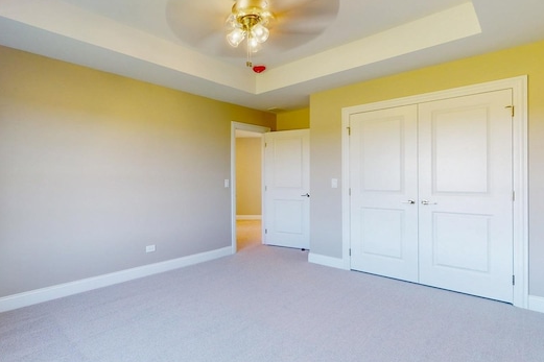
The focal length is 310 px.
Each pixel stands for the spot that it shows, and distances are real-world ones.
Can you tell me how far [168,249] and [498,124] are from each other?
3.97 meters

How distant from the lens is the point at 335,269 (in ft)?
13.0

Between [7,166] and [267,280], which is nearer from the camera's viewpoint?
[7,166]

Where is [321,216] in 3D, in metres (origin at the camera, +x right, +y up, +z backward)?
(0.68, -0.49, -4.20)

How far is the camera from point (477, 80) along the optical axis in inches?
114

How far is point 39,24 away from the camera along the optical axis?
244cm

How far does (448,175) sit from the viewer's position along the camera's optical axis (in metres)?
3.10

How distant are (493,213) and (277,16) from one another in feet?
8.82

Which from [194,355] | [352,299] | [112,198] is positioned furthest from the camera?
[112,198]

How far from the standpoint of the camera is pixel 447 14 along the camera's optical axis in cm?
252

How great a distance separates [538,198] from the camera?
258 cm

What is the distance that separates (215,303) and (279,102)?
3090 millimetres

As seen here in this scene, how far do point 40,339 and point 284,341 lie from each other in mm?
1810

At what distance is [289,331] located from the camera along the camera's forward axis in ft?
7.80

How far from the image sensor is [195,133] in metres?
4.38

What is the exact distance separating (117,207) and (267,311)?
213 centimetres

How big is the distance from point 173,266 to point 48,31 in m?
2.87

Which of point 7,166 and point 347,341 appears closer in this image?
point 347,341

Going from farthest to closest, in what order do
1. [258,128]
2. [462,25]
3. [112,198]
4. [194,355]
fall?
[258,128]
[112,198]
[462,25]
[194,355]

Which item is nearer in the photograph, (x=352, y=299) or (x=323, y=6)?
(x=323, y=6)

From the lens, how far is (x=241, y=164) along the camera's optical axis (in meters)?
8.80

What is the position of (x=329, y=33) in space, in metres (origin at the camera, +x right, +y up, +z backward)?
(0.56, 1.44, -2.95)

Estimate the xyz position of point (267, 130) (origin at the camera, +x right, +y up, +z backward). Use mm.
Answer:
(-69, 904, -5484)
